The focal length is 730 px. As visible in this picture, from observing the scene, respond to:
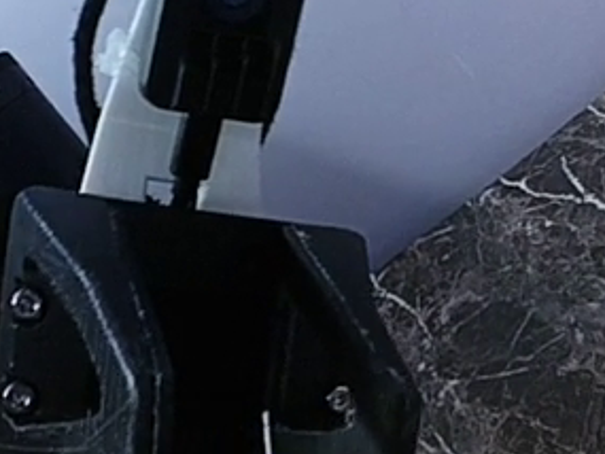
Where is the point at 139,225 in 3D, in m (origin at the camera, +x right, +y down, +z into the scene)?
(-0.038, 0.000, 0.166)

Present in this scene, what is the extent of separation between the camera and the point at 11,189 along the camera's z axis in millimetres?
234

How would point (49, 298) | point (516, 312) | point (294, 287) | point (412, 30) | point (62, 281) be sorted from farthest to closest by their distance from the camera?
1. point (412, 30)
2. point (516, 312)
3. point (294, 287)
4. point (49, 298)
5. point (62, 281)

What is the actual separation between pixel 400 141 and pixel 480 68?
4.43 inches

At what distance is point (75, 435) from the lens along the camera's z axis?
12.1cm

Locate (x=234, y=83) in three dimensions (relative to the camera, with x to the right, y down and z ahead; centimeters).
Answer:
(-1.7, -3.5, 17.6)

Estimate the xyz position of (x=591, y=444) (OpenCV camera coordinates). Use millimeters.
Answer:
(164, 128, 385)

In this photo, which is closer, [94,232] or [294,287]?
[94,232]

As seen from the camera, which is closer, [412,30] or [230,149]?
[230,149]

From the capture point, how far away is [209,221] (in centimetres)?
17.5

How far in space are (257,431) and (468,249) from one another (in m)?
0.488

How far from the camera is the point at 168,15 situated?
16.6 cm

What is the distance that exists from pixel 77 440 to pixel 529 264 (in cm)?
49.3

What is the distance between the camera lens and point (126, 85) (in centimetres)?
18.4

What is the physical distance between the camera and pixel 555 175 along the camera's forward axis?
64.3cm

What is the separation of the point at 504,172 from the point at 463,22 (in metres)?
0.167

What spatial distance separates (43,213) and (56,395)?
0.042 metres

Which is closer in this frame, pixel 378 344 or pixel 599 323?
pixel 378 344

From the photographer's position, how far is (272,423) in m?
0.174

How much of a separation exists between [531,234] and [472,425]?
199 mm

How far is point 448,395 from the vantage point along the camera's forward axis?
50.3 cm

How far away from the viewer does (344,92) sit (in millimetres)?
706

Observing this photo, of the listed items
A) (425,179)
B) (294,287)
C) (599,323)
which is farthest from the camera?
(425,179)
